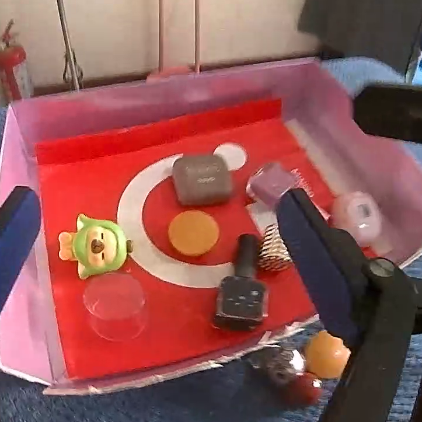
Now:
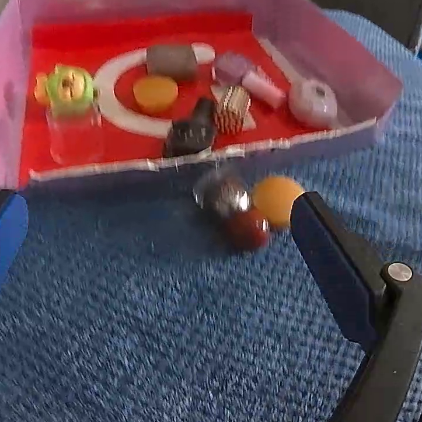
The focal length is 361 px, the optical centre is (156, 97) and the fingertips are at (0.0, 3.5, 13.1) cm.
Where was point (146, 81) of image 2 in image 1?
[181, 219]
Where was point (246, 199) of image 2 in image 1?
[299, 360]
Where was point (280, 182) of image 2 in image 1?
[331, 337]
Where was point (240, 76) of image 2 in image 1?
[280, 196]
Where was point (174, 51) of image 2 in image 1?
[203, 163]
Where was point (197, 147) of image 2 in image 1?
[251, 319]
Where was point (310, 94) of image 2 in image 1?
[356, 214]
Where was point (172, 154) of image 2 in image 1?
[227, 332]
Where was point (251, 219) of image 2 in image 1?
[305, 381]
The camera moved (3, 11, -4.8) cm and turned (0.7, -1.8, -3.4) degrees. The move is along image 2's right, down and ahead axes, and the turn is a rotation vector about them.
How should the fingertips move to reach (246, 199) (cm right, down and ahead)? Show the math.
Same point in image 1: (299, 360)
Lens distortion: too large to triangulate
Estimated depth ≈ 20.5 cm
Right of the camera ≈ 5.4 cm
Down from the camera ≈ 6.1 cm
Offset = (right, down, depth) - fingertips = (5.4, 6.1, 20.5) - (0.0, 3.5, 13.1) = (5.4, 2.6, 7.4) cm
If I closed now, would that point be between the fingertips? no
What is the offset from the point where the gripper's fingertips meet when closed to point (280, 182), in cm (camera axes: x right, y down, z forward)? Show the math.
Same point in image 1: (331, 337)
Lens distortion: too large to triangulate
Estimated depth ≈ 21.8 cm
Right of the camera ≈ 8.0 cm
Down from the camera ≈ 5.5 cm
Offset = (right, down, depth) - fingertips = (8.0, 5.5, 21.8) - (0.0, 3.5, 13.1) = (8.0, 2.0, 8.7) cm
If I closed now, would that point be between the fingertips? no
